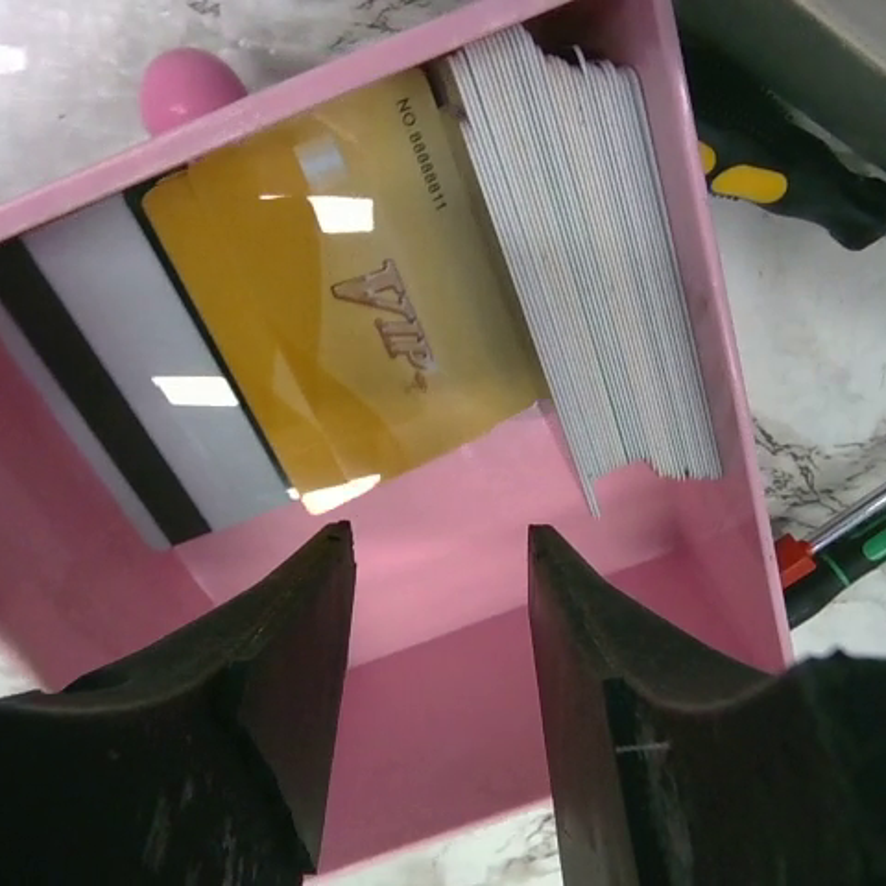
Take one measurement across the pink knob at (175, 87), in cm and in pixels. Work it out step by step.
Physical size ≈ 1.8 cm
Edge pixels: (140, 104), (226, 65)
Size in pixels = √((226 - 140)² + (104 - 65)²) = 94 px
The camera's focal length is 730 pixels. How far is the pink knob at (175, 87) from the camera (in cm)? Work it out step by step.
Distance from the camera = focal length · physical size / size in pixels = 730 · 1.8 / 94 = 14.0 cm
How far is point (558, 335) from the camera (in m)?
0.13
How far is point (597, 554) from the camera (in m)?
0.23
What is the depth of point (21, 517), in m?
0.15
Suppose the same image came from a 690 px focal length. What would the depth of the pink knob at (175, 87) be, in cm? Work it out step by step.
Distance from the camera = focal length · physical size / size in pixels = 690 · 1.8 / 94 = 13.2 cm
